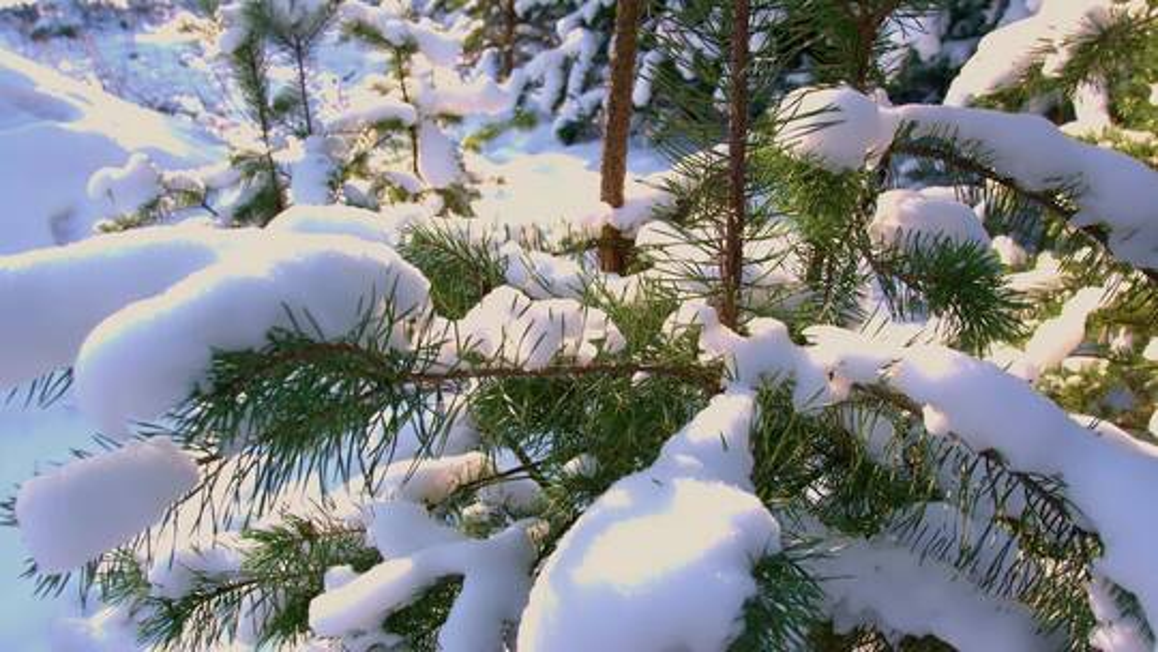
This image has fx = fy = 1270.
> camera to the snow mound at (99, 502) distance pls
Use a full sentence.
The depth at the snow mound at (99, 502) is 1.12 m.
> is the surface at (916, 382) further away than 2 m from cam
no
> Please tell me the depth of the pine branch at (1008, 183) as seen from the camera. Use a full sentence.
From the lens, the pine branch at (1008, 183) is about 1.52 m away.
